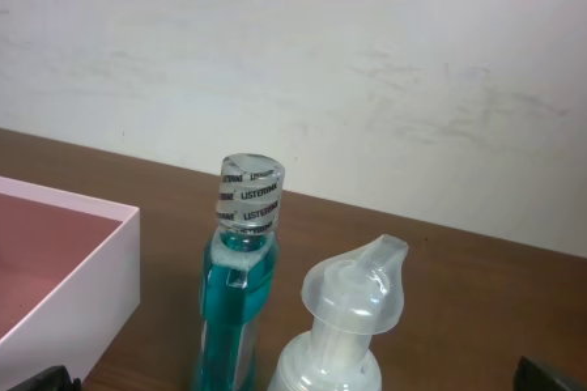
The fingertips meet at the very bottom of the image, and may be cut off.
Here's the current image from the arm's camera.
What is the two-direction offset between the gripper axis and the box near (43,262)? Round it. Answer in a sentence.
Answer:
Aligning the claw with the box near (43,262) in the end effector's frame takes 20 centimeters left and 10 centimeters down.
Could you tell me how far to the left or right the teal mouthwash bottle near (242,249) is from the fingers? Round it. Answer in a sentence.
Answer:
The left/right displacement of the teal mouthwash bottle relative to the tool tip is 2 centimeters left.
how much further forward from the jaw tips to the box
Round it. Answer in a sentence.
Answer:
Moving straight along its axis, the tool tip reaches the level of the box after 25 centimeters.
